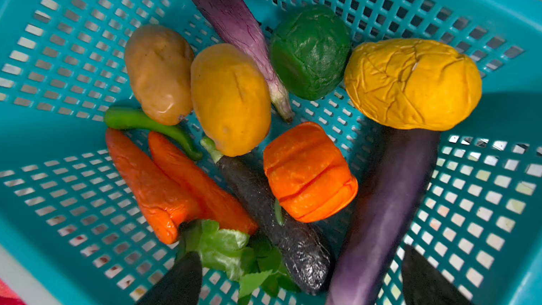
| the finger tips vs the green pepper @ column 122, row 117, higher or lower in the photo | Lower. |
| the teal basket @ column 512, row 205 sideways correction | Right 12.0 centimeters. |
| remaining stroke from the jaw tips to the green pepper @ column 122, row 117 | 14.9 centimeters. |
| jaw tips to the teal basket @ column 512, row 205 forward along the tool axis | 3.6 centimeters. |
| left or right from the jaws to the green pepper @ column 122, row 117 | Left. |
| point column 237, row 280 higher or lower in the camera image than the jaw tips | Lower. |
